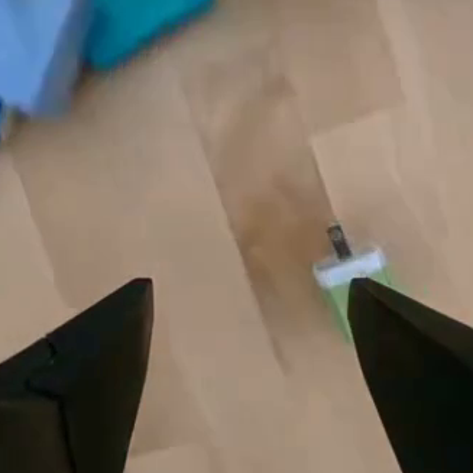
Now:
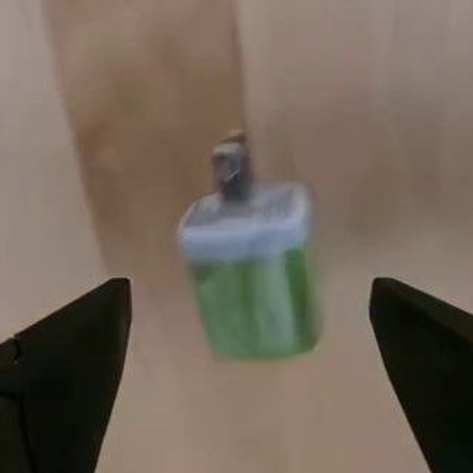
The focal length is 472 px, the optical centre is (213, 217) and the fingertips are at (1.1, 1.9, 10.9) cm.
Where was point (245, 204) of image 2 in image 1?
[349, 255]
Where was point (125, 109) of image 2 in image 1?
[265, 221]
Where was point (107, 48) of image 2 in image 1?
[250, 188]
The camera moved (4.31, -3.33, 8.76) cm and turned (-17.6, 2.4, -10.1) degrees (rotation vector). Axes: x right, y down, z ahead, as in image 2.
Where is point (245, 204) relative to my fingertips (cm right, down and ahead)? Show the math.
In image 1: (349, 255)
Lens distortion: small
Without the rotation = (349, 255) rotated by (17.6, -2.4, 10.1) degrees = (334, 131)
Disparity in x = 334 - 245 = 89 px
Pixels from centre = 334 - 213 = 121 px
Depth = (focal length * move right - pixels from centre * move ahead) / disparity = (472 * 4.31 - 121 * 8.76) / 89 = (2034.32 - 1059.96) / 89 = 974.36 / 89 = 10.9 cm
Right of the camera = (x - centre x) * depth / focal length = (245 - 213) * 10.9 / 472 = 0.7 cm
Down from the camera = (y - centre y) * depth / focal length = (204 - 217) * 10.9 / 472 = -0.3 cm
From the fingertips = (right, down, depth) - fingertips = (0.7, -0.3, 10.9) - (1.1, 1.9, 10.9) = (-0.4, -2.2, 0.0) cm
Between the fingers? no
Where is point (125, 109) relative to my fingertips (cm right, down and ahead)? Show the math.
In image 1: (265, 221)
Lens distortion: small
Without the rotation = (265, 221) rotated by (17.6, -2.4, 10.1) degrees = (258, 81)
Disparity in x = 258 - 125 = 133 px
Pixels from centre = 258 - 213 = 45 px
Depth = (focal length * move right - pixels from centre * move ahead) / disparity = (472 * 4.31 - 45 * 8.76) / 133 = (2034.32 - 394.2) / 133 = 1640.12 / 133 = 12.3 cm
Right of the camera = (x - centre x) * depth / focal length = (125 - 213) * 12.3 / 472 = -2.3 cm
Down from the camera = (y - centre y) * depth / focal length = (109 - 217) * 12.3 / 472 = -2.8 cm
From the fingertips = (right, down, depth) - fingertips = (-2.3, -2.8, 12.3) - (1.1, 1.9, 10.9) = (-3.4, -4.7, 1.4) cm
Between the fingers? no
